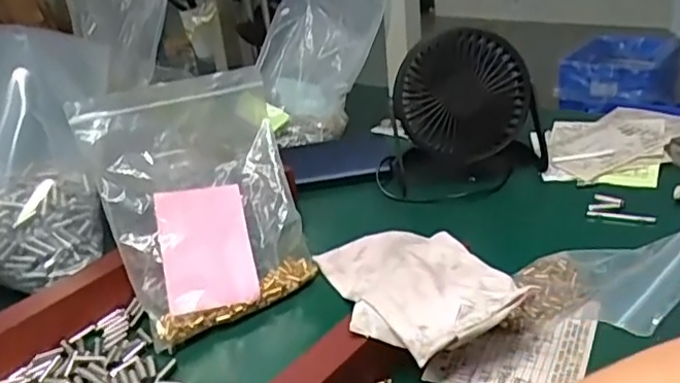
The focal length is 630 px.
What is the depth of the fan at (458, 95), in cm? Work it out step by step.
Endpoints: (392, 95), (535, 95)
True span ≈ 14.4 cm
Apparent span = 535 - 392 = 143 px
Depth = focal length × true span / apparent span = 630 × 14.4 / 143 = 63.4 cm
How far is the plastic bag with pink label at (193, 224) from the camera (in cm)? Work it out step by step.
Endpoints: (154, 85), (241, 317)
True span ≈ 18.9 cm
Apparent span = √((241 - 154)² + (317 - 85)²) = 248 px
Depth = focal length × true span / apparent span = 630 × 18.9 / 248 = 48.0 cm
